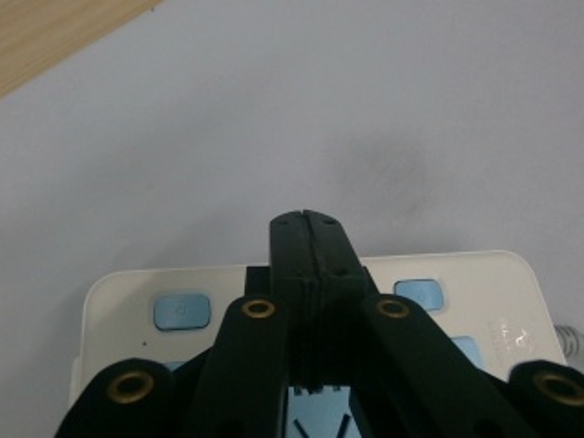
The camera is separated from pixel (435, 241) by 192 mm.
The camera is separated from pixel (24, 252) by 156 mm.
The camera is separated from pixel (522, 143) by 225 mm.
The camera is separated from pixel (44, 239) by 160 mm.
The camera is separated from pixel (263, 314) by 71 mm.
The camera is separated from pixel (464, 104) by 229 mm.
